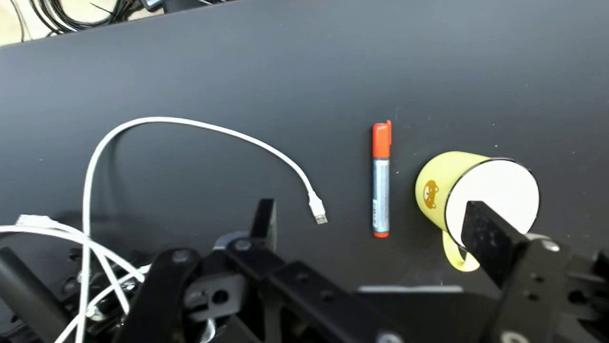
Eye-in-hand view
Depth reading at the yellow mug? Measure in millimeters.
337
